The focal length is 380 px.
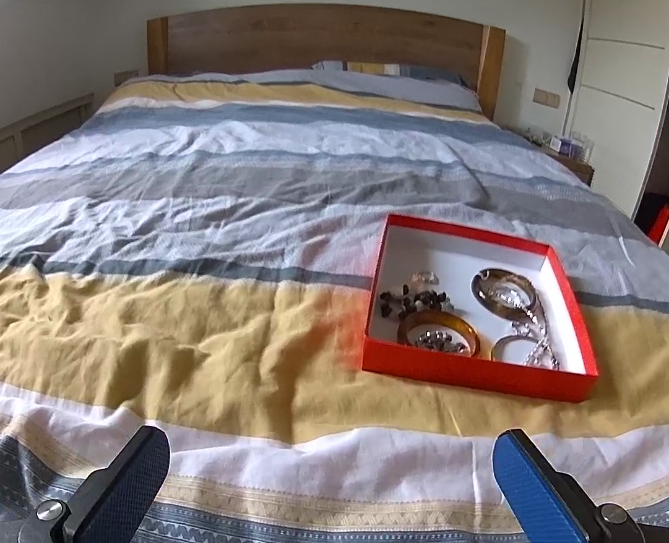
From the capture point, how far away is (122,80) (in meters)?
1.797

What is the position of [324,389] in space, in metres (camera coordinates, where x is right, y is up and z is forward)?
(-0.007, -0.087, 0.272)

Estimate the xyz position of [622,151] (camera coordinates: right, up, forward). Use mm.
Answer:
(1312, 603, 1332)

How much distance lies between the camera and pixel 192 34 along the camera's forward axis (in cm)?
164.8

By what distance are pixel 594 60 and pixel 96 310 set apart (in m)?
2.297

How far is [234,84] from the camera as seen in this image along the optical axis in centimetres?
145.7

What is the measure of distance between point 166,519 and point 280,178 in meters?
0.540

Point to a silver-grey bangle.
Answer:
(503, 285)

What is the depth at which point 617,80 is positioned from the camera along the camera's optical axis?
1.292 metres

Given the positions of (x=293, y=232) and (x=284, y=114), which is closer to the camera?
(x=293, y=232)

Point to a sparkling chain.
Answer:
(540, 341)

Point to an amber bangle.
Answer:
(438,331)

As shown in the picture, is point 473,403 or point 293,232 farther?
point 293,232

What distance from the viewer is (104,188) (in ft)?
1.936

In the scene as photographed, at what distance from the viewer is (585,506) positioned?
0.189 feet

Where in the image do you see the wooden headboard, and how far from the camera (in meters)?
[323, 38], 1.661 meters

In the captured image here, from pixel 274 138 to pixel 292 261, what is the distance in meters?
0.561

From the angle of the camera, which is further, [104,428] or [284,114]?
[284,114]

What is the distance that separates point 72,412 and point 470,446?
11.17 inches

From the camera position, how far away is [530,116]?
1838mm

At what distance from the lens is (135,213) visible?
0.499 metres
